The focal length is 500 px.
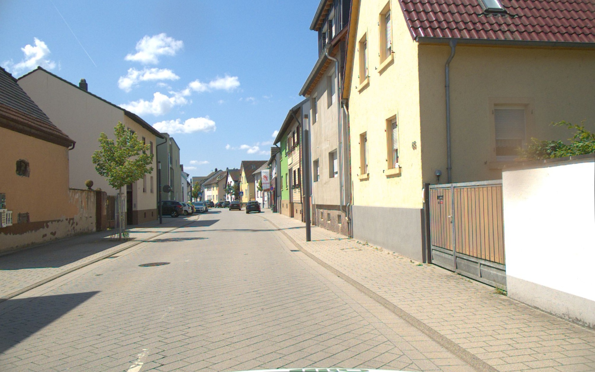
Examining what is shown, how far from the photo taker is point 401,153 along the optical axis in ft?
42.2

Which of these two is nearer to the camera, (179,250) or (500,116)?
(500,116)

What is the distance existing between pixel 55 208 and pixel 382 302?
1793 cm

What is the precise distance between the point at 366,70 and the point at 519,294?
36.5 feet

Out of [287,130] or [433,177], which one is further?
[287,130]

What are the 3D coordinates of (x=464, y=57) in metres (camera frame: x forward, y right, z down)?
(11.63, 3.78, -2.77)

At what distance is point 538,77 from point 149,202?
34208 millimetres

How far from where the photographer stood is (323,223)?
1003 inches

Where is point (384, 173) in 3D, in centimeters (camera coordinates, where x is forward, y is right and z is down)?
(1448, 236, -25)

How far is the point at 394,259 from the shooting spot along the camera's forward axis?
12035mm

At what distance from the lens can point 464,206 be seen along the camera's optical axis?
367 inches

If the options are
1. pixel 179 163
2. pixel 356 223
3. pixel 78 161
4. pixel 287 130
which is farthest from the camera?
pixel 179 163

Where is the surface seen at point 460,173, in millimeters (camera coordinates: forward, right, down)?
(11515, 3647, -201)

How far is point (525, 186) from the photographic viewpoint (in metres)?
6.85

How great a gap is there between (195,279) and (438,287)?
4621 mm

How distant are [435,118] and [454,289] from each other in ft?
15.3

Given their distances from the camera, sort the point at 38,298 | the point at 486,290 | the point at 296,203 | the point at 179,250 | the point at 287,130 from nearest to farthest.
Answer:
the point at 486,290 → the point at 38,298 → the point at 179,250 → the point at 296,203 → the point at 287,130

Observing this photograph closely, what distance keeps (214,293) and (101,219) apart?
22037 millimetres

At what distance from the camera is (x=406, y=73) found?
40.4ft

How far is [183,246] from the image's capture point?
58.1 ft

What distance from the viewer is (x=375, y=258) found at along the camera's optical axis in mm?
12311

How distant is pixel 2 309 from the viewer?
7851 millimetres

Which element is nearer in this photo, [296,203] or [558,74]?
[558,74]
